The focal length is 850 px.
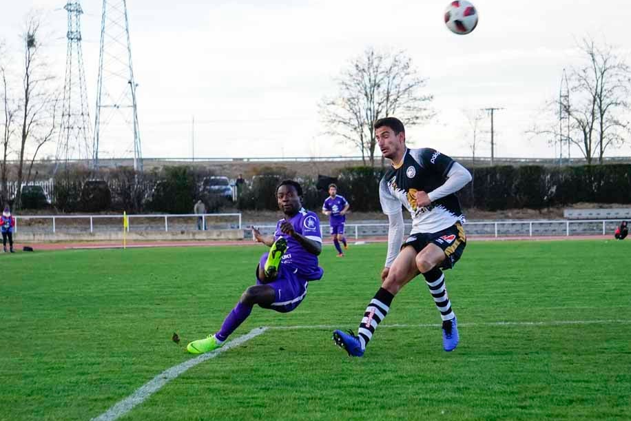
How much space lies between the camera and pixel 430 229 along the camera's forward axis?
783 cm

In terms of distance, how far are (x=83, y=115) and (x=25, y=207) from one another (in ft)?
27.1

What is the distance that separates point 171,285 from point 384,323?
690 cm

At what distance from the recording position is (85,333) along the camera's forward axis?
30.6ft

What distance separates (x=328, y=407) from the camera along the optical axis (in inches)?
214

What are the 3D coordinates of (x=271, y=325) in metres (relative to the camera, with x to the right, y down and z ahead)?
(-0.51, 1.34, 9.85)

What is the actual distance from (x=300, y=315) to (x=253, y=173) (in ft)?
201

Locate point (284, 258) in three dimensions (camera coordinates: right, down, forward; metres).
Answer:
(-0.29, 0.45, 7.97)

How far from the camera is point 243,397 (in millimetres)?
5796

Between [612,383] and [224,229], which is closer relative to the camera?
[612,383]

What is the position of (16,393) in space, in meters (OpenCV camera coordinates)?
(-2.14, 1.31, 6.04)

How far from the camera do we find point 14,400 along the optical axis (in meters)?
5.82

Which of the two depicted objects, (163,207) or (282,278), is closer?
(282,278)

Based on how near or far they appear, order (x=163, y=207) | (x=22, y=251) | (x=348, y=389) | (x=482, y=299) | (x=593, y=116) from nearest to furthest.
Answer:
(x=348, y=389) → (x=482, y=299) → (x=22, y=251) → (x=163, y=207) → (x=593, y=116)

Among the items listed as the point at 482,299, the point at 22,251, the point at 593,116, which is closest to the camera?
the point at 482,299

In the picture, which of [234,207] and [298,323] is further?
[234,207]

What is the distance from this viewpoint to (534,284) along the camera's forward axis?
1474 cm

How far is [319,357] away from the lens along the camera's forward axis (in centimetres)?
743

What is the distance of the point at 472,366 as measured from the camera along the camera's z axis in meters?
6.87

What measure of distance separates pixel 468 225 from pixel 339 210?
14.5 m

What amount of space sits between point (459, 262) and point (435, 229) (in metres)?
13.2

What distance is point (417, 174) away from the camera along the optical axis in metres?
7.80

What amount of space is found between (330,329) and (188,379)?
3132 millimetres
